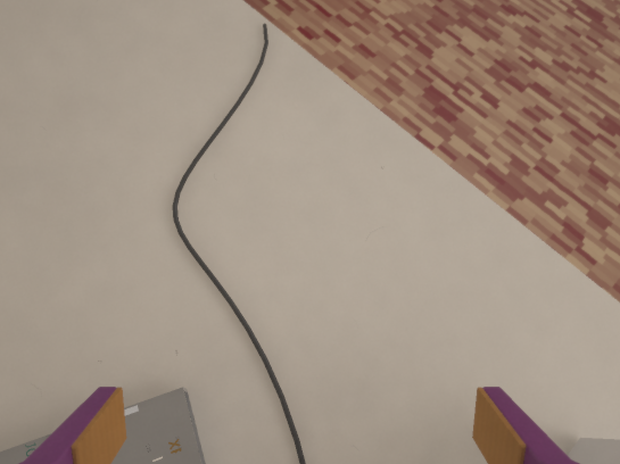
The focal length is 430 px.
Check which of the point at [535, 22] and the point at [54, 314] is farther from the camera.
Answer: The point at [535, 22].
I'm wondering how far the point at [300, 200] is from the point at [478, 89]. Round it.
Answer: Around 127 cm.
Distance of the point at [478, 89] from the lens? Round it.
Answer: Around 135 cm.
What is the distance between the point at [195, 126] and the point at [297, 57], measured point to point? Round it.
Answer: Around 10 cm.
